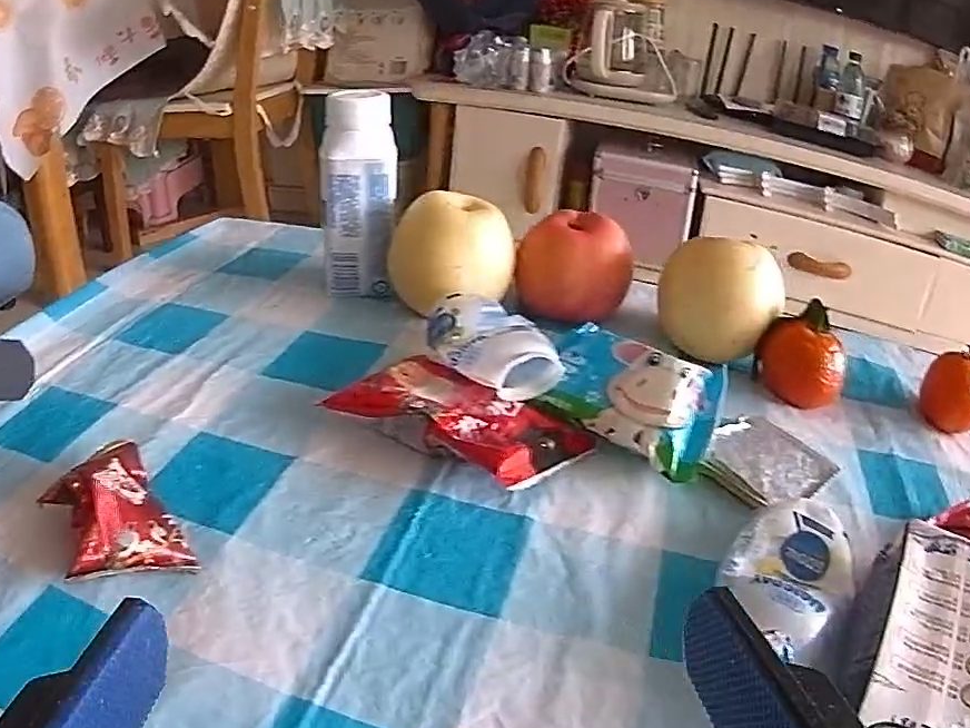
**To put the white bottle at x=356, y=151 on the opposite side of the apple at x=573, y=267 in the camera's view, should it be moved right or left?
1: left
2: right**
2

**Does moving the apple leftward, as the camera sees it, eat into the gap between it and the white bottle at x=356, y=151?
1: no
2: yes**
2

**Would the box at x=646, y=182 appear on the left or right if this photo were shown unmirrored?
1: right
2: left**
1

